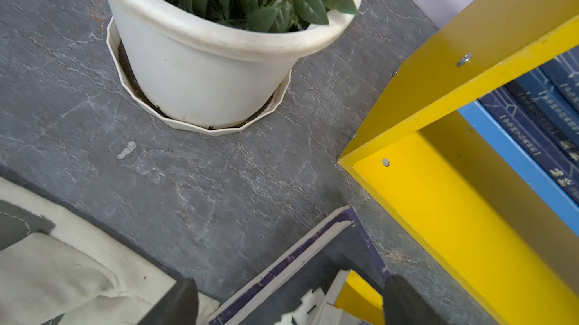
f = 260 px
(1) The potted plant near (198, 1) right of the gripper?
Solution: No
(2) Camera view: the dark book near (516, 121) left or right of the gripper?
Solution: Right
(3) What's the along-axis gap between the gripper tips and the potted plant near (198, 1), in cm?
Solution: 8.5 centimetres
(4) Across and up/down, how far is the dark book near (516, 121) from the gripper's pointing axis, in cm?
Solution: Right: 14.1 centimetres and up: 2.8 centimetres
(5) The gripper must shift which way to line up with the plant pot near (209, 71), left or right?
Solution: Left
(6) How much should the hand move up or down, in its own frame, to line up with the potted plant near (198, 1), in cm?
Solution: Up: 8.8 centimetres
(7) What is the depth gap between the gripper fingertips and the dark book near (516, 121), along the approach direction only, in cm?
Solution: 8.3 centimetres
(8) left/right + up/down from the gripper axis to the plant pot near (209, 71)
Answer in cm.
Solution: Left: 4.2 centimetres and up: 5.5 centimetres
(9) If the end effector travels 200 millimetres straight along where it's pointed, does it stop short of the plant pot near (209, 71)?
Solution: No
